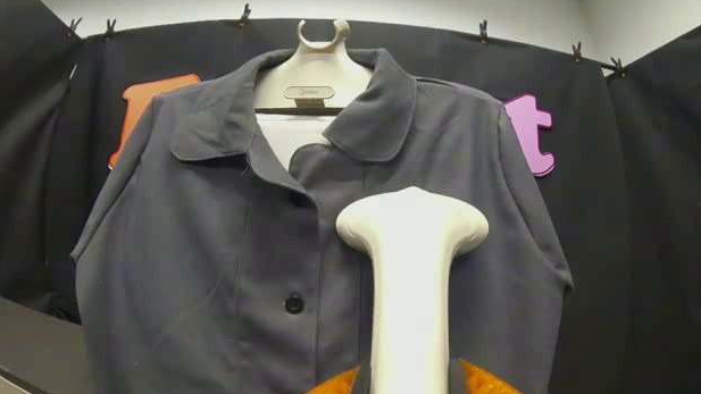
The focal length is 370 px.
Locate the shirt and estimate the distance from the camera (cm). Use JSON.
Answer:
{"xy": [215, 290], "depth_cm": 28.9}

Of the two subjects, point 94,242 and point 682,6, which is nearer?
point 94,242

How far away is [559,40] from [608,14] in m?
0.45

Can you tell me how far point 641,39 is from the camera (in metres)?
1.39

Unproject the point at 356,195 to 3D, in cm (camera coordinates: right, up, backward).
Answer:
(0.5, 0.1, -31.3)

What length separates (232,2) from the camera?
5.394ft

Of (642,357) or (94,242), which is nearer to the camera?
(94,242)

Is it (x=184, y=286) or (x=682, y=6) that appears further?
(x=682, y=6)

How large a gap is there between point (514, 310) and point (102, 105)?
131.7 centimetres

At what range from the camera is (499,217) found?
30.2 cm

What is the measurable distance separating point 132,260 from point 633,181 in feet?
4.23

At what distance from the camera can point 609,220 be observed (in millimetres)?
933

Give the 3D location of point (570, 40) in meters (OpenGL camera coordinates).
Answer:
(1.307, 1.145, -1.810)

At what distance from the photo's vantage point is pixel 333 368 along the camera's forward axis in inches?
10.50

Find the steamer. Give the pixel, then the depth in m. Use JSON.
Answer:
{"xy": [409, 323], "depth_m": 0.136}

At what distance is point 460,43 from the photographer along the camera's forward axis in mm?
1123

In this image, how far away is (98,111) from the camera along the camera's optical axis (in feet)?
3.31

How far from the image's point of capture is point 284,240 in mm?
298

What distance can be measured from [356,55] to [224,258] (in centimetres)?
29.4
